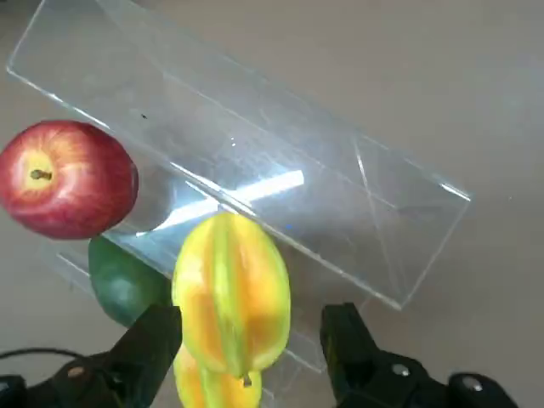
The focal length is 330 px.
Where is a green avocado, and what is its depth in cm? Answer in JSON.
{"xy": [127, 285], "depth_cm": 26.7}
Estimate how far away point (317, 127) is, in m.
0.339
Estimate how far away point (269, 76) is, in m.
0.343
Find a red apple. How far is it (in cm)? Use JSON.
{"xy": [69, 183], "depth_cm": 18.9}
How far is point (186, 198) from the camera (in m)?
0.349
